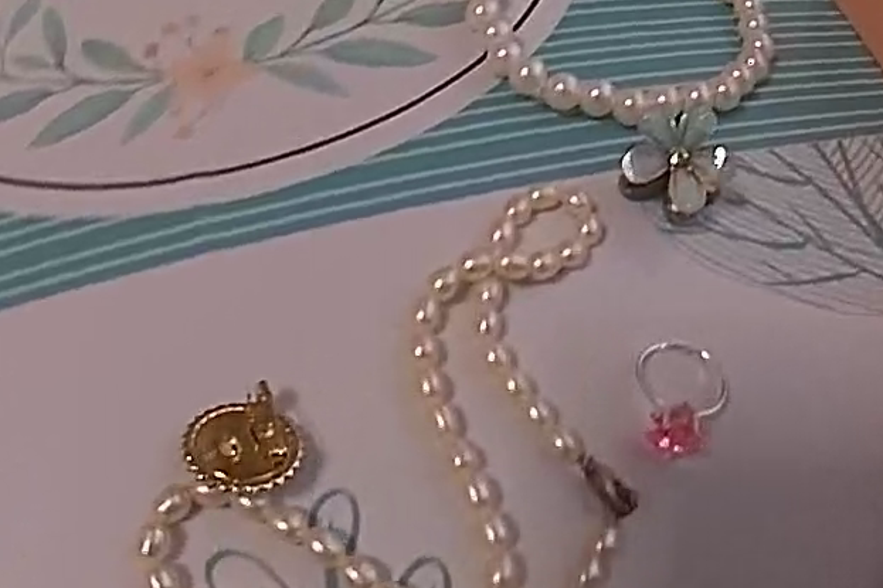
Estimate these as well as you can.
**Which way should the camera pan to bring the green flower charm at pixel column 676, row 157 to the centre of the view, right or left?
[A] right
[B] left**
A

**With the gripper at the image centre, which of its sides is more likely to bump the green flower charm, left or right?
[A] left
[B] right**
B

